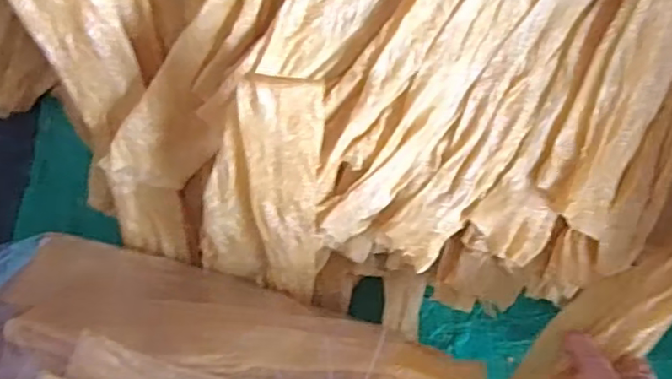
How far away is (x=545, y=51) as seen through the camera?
50.9 cm

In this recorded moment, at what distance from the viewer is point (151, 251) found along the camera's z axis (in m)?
0.618

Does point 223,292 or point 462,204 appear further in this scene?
point 223,292

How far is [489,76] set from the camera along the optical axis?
19.80 inches

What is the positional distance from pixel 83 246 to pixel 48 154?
0.178 m

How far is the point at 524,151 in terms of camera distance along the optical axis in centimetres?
52.0

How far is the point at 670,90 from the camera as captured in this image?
0.534 m

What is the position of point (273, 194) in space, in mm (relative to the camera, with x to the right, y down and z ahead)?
(-48, 3, 497)

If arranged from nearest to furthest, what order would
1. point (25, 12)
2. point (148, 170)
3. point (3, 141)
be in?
point (25, 12) → point (148, 170) → point (3, 141)

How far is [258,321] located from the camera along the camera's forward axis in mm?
533

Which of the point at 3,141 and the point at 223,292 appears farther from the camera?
the point at 3,141

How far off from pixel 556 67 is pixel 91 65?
0.392 m

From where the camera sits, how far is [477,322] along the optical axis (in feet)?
2.042

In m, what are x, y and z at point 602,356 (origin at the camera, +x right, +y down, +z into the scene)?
(0.219, 0.136, 0.487)

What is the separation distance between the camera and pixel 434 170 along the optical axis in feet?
1.689

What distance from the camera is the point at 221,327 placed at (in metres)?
0.520

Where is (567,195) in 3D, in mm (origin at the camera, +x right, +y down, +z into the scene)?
(204, 5, 519)

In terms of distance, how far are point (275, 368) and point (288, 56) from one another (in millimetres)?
247

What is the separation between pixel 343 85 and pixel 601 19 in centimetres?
23.5

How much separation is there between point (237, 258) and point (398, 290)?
161 millimetres

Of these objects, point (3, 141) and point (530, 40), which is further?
point (3, 141)

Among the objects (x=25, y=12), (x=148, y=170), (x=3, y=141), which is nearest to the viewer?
(x=25, y=12)

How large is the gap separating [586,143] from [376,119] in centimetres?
18.8
